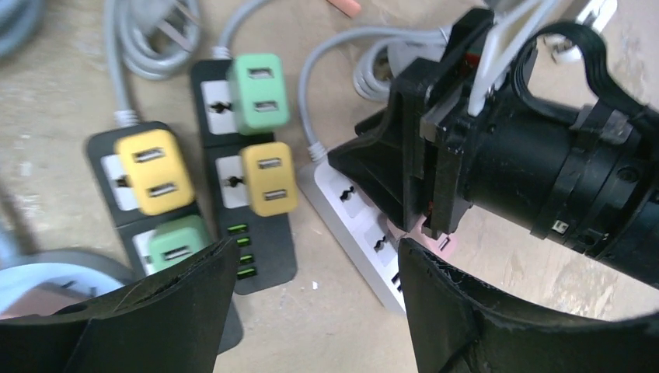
> If a laser pointer held at the yellow plug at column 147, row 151 put its dot on the white power strip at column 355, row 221, in which direction across the image was it shining, right or left? Answer in JSON.
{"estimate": "right"}
> Suppose a coordinate system puts the yellow plug at a higher x than the white power strip. Toward which image side, right or left, does x increase? Answer in JSON.
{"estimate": "left"}
> For an observer way out past the white power strip and the yellow plug, facing the camera, which would be the background object, the white power strip or the yellow plug? Answer in JSON.
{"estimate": "the yellow plug"}
